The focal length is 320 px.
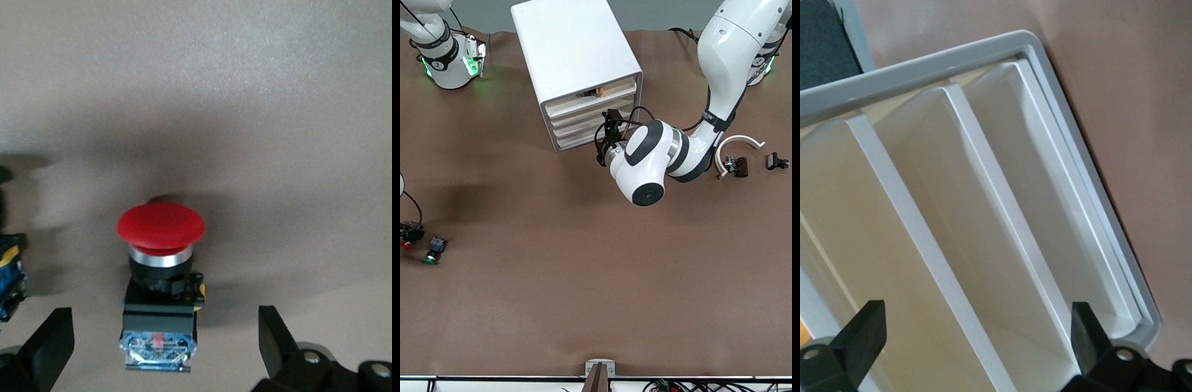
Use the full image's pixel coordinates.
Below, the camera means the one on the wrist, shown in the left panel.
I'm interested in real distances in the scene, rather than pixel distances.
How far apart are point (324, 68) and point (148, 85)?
8.0 centimetres

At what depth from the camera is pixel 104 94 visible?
0.145 m

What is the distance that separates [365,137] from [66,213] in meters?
0.152

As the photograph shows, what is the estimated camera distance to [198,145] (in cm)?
15.2

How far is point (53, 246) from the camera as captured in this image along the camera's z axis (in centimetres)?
16.7

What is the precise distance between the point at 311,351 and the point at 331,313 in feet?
0.273

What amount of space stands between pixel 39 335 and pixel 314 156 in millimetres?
143

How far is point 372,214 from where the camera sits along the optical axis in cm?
16.2

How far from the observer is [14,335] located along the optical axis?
7.19 inches

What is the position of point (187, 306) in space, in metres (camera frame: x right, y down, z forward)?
(-0.004, 0.051, 0.146)

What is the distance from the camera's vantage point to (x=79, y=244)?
0.547 feet

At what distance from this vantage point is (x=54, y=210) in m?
0.161

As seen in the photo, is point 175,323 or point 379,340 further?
point 379,340

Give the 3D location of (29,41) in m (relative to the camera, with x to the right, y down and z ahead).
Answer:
(-0.074, -0.069, 0.137)

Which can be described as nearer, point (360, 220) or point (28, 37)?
point (28, 37)

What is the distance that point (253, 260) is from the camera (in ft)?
0.556

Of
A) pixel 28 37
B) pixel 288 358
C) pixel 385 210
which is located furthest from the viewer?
pixel 385 210

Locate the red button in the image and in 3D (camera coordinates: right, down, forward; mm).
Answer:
(160, 277), at (-16, 37, 142)
